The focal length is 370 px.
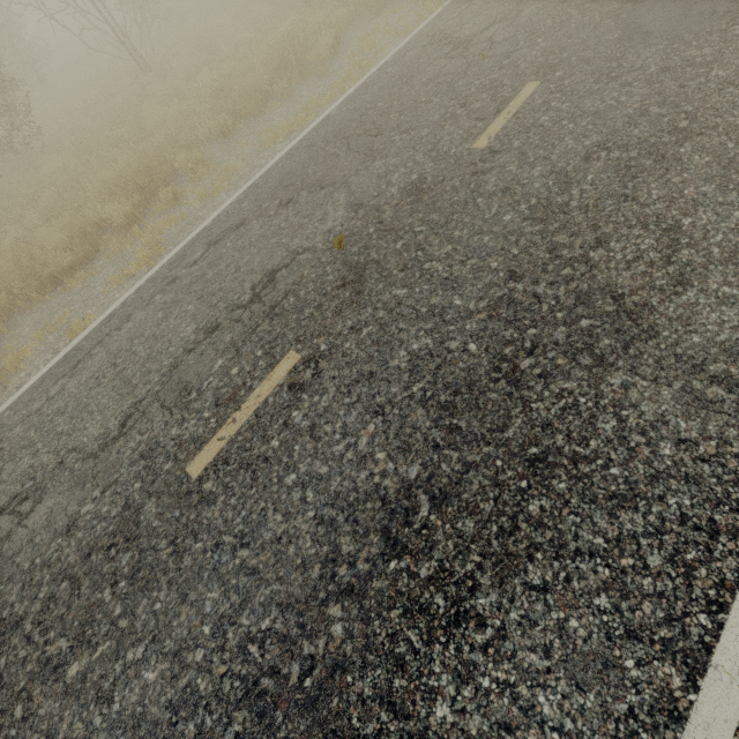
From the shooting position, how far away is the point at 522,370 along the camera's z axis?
2.98 metres

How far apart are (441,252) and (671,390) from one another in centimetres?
234

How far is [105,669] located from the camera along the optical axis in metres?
2.72

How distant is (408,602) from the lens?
240 centimetres

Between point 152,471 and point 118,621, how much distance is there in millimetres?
1197

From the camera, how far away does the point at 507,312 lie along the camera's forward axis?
3.29 m

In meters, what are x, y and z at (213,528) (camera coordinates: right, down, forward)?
(-1.29, 1.31, 3.05)

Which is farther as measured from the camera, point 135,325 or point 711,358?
point 135,325

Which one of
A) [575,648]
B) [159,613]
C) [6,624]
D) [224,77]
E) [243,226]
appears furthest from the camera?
[224,77]

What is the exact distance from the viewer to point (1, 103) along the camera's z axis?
34.1ft

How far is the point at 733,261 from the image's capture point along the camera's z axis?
9.70ft

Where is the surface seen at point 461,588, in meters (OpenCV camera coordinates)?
(0.59, 1.40, 2.36)

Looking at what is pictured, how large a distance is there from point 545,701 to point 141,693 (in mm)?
2641

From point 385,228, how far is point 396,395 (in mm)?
2262

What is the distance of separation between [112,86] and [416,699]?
19.5m

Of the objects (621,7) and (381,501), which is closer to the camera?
(381,501)

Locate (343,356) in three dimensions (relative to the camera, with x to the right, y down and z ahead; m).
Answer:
(-0.25, -0.13, 3.58)

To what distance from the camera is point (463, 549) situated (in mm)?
2465

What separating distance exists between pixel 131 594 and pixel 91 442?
72.8 inches

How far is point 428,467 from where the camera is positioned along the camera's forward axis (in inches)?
110

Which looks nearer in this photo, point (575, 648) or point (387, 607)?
point (575, 648)

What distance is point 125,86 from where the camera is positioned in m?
13.3

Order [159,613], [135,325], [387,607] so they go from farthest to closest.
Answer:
[135,325] → [159,613] → [387,607]
